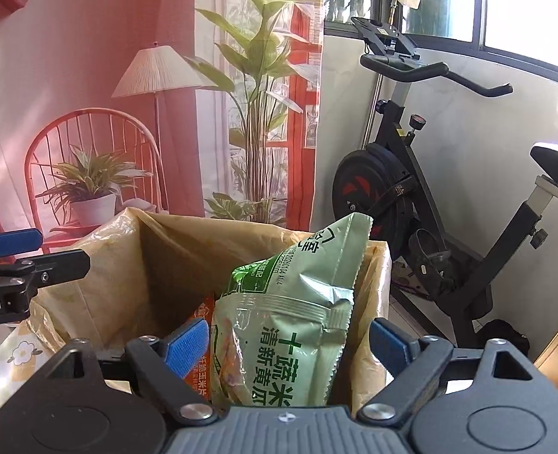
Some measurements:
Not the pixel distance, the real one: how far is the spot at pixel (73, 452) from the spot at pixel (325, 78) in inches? 53.7
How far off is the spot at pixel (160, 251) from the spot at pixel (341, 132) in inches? 46.9
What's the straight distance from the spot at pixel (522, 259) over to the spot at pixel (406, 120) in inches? 29.1
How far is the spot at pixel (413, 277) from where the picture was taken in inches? 46.7
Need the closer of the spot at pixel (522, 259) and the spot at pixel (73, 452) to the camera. spot at pixel (73, 452)
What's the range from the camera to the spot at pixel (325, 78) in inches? 47.3
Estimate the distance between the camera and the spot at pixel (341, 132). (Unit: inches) 53.7
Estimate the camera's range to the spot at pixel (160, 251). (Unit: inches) 13.7
